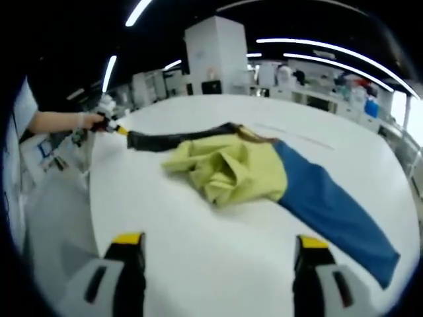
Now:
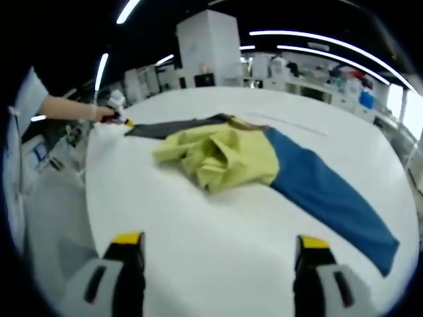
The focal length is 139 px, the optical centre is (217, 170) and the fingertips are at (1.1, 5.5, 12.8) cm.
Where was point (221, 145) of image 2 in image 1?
[230, 160]
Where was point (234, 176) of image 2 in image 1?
[243, 192]
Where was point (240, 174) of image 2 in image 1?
[248, 190]
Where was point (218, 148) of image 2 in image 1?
[227, 164]
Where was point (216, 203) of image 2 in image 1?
[223, 217]
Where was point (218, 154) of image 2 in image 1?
[227, 170]
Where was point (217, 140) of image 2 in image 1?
[226, 154]
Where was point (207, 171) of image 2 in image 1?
[216, 187]
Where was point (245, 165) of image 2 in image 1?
[254, 181]
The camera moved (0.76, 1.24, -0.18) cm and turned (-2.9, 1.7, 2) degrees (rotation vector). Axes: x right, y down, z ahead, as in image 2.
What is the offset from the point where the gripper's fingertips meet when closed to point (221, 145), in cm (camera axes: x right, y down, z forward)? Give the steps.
Same point in image 1: (230, 160)
Lens distortion: small
Corrected for the turn = (230, 160) rotated by (2.9, -1.7, -2) degrees = (225, 153)
Shift in y = 153 - 145 = 8 px, too small to triangulate
Depth by eye ~ 19.8 cm
Right of the camera = (x - centre x) * depth / focal length = (221 - 217) * 19.8 / 139 = 0.6 cm
Down from the camera = (y - centre y) * depth / focal length = (145 - 170) * 19.8 / 139 = -3.6 cm
Offset = (right, down, depth) - fingertips = (0.6, -3.6, 19.8) - (1.1, 5.5, 12.8) = (-0.5, -9.1, 7.0) cm
Is that point where the fingertips would close? no
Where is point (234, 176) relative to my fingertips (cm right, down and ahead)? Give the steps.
Same point in image 1: (243, 192)
Lens distortion: small
Corrected for the turn = (243, 192) rotated by (2.9, -1.7, -2) degrees = (239, 184)
Shift in y = 184 - 176 = 8 px, too small to triangulate
Depth by eye ~ 21.2 cm
Right of the camera = (x - centre x) * depth / focal length = (234 - 217) * 21.2 / 139 = 2.6 cm
Down from the camera = (y - centre y) * depth / focal length = (176 - 170) * 21.2 / 139 = 0.9 cm
Offset = (right, down, depth) - fingertips = (2.6, 0.9, 21.2) - (1.1, 5.5, 12.8) = (1.5, -4.6, 8.4) cm
Is that point where the fingertips would close? no
